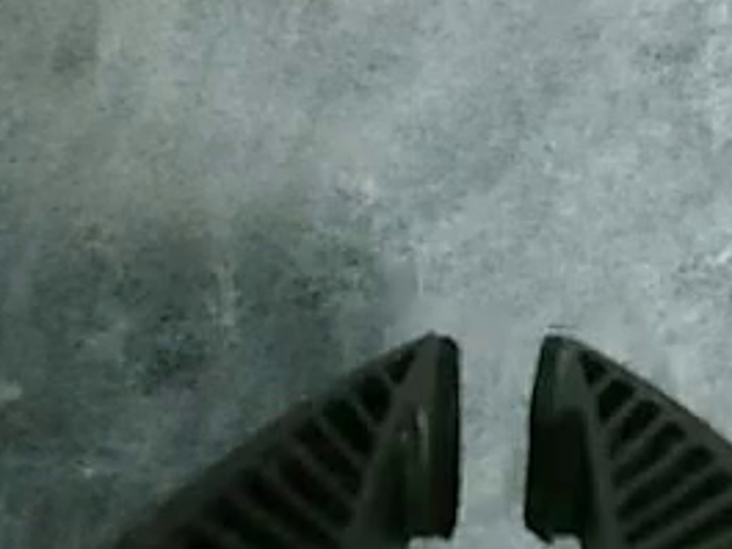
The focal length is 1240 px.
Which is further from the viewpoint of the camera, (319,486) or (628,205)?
(628,205)

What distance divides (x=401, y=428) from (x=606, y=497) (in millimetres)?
20

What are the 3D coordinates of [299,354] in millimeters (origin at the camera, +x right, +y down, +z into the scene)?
(-9, 11, 186)

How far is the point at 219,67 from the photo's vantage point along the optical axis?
20.2cm

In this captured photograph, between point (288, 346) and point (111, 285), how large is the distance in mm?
27

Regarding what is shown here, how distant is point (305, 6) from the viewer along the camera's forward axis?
0.21 meters

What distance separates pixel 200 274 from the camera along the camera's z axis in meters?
0.19

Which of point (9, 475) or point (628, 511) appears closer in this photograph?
point (628, 511)

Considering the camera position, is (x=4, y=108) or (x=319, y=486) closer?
(x=319, y=486)

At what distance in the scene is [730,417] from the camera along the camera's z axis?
0.599ft

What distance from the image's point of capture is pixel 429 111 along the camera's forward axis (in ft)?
0.65

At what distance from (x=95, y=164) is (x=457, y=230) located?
56 millimetres

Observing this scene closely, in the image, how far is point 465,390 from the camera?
183mm

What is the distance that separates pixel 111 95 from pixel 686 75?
9.3cm

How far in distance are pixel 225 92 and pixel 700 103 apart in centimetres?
7.7

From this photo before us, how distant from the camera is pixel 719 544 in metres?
0.10

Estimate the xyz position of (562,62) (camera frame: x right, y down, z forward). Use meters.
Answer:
(0.032, -0.035, 0.202)

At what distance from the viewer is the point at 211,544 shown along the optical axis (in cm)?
10.0

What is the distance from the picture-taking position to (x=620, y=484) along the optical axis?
10.7 cm

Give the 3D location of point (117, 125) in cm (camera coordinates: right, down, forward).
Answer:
(-3.8, -2.3, 19.9)

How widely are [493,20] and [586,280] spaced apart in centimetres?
4.8
